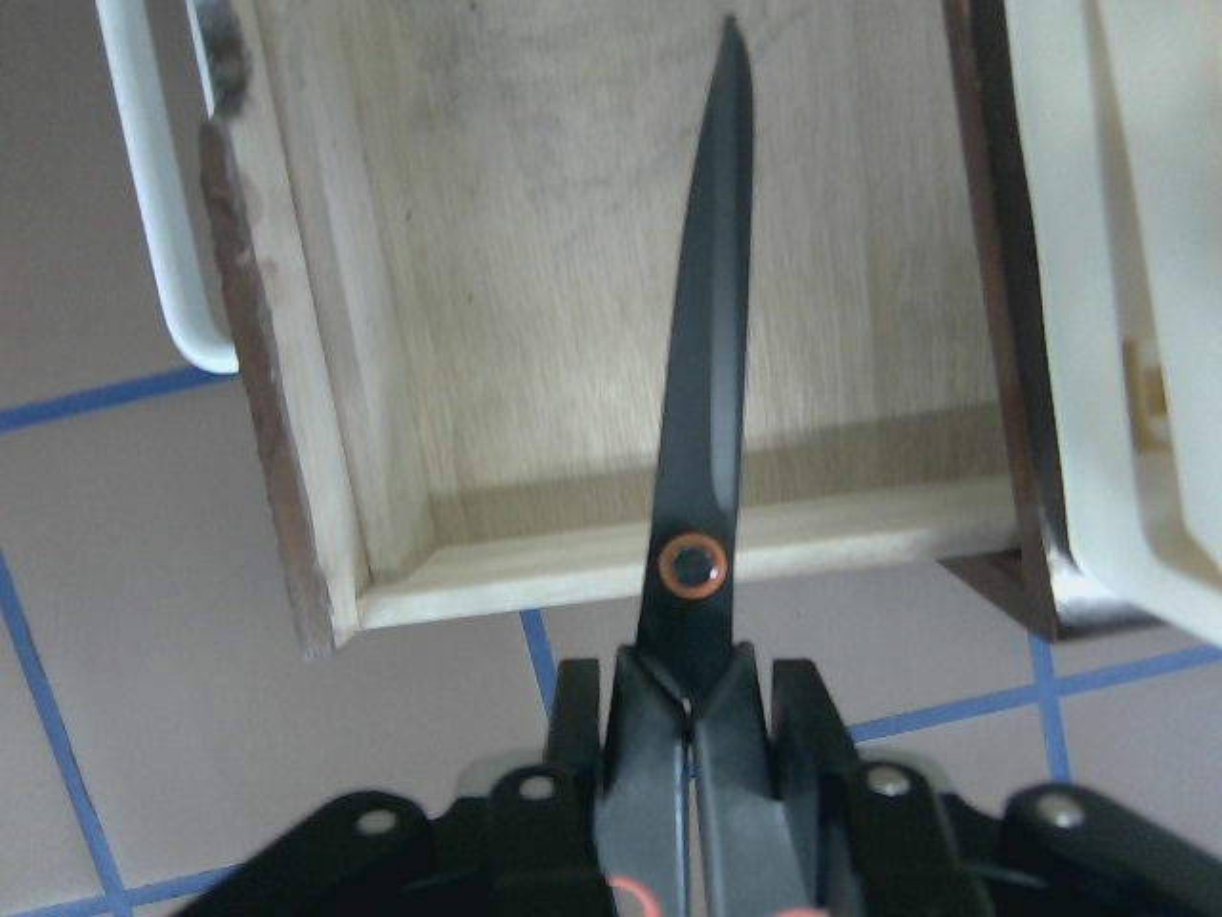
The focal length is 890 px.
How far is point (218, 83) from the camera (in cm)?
22.2
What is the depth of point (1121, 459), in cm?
18.6
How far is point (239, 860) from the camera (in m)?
0.45
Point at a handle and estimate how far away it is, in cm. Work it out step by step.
Pixel: (201, 342)
Edge pixels: (136, 194), (182, 182)
Span in pixels = √((182 − 136)² + (194 − 182)²) = 48 px
Actual span ≈ 1.3 cm
Distance from the camera = focal length × actual span ÷ span in pixels = 890 × 1.3 ÷ 48 = 24.1 cm
